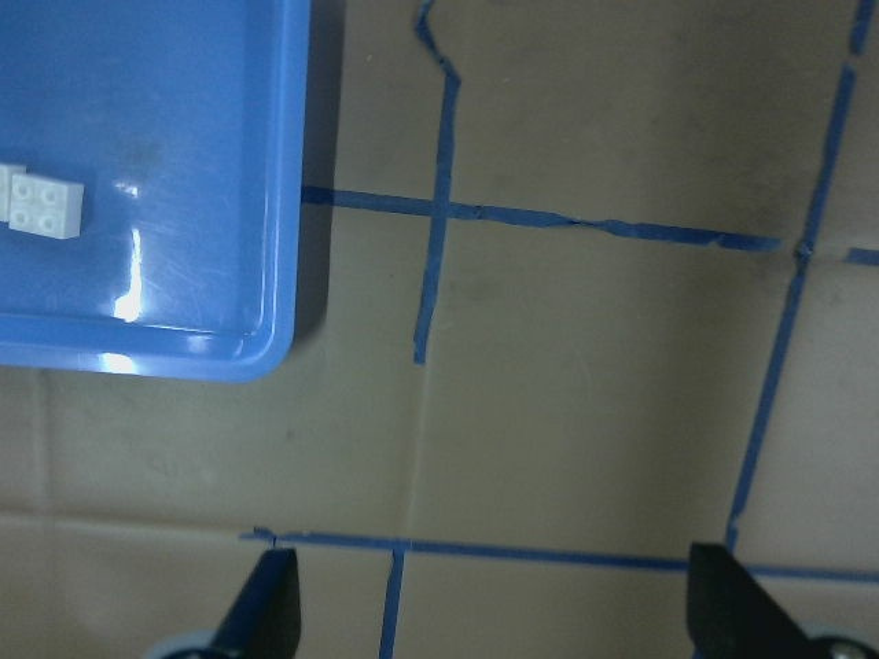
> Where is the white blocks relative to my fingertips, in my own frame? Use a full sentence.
To touch the white blocks, the robot must shift its gripper 246 millimeters to the left, 108 millimeters up and 223 millimeters forward.
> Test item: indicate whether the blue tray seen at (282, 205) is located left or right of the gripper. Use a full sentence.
To center on the blue tray, the arm must translate left.
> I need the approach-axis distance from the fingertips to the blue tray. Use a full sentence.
Projected onto the approach axis, the distance from the fingertips to the blue tray comes to 218 millimeters.
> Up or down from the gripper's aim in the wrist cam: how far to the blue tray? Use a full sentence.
The gripper's vertical error to the blue tray, expressed in its own frame, is 105 millimeters up.
